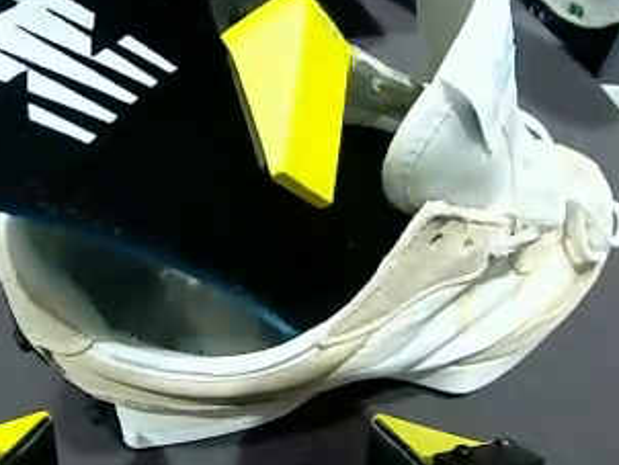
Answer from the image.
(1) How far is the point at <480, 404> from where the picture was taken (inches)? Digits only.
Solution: 7.4
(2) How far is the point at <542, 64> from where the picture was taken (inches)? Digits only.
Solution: 13.9
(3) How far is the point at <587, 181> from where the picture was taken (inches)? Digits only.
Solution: 7.2
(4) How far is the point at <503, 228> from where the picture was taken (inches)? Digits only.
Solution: 4.7
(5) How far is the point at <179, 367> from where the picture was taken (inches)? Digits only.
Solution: 4.3
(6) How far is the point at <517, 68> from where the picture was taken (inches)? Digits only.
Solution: 13.4
